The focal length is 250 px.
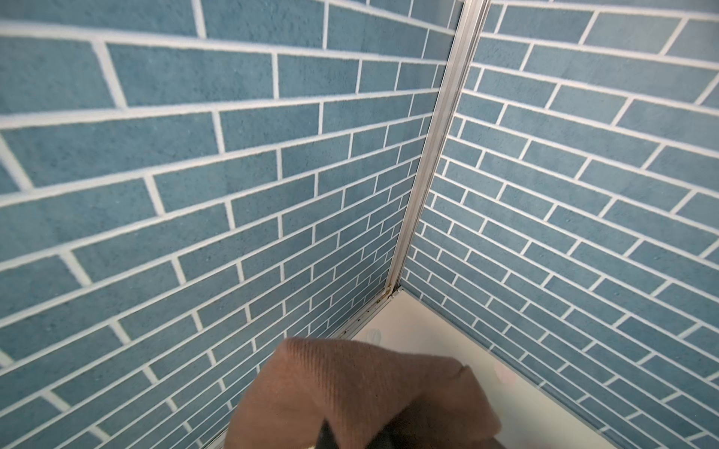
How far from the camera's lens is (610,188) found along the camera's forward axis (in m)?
0.41

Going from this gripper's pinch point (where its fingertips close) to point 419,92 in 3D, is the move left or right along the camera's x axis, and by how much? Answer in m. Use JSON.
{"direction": "right", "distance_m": 0.125}

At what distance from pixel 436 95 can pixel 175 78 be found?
452mm

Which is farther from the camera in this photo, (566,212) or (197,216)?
(566,212)

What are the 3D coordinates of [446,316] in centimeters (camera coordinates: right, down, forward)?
(28.6, 19.7, 73.9)

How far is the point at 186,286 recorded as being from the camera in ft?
0.92

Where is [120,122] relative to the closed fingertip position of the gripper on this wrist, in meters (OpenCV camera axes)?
(-0.162, -0.133, 0.085)

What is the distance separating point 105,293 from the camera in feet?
0.73

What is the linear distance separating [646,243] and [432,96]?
1.380 feet

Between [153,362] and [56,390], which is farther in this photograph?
[153,362]

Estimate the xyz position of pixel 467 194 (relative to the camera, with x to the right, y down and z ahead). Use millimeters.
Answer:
(265, -106, 564)

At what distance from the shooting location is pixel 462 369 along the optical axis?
0.386 feet

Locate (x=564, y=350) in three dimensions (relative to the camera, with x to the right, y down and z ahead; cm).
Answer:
(47.2, 21.4, 55.0)

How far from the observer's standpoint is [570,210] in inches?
17.76

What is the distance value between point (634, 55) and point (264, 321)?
2.116 feet

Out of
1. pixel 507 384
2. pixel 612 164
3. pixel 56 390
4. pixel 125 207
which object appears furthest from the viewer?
pixel 507 384

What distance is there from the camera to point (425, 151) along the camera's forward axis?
55.9cm

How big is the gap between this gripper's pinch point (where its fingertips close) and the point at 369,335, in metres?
0.58

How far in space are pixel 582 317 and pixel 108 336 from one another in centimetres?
74.9

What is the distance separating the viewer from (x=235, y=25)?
0.669 ft

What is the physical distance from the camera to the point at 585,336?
512mm

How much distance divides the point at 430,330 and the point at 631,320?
1.253ft

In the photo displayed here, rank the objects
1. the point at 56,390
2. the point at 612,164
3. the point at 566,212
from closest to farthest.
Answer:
the point at 56,390, the point at 612,164, the point at 566,212

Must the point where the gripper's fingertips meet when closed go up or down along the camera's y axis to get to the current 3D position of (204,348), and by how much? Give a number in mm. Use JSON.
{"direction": "down", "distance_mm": 81}

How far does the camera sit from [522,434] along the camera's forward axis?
1.709ft

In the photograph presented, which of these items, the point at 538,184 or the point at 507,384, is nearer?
the point at 538,184

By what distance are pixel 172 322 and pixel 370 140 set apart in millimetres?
358
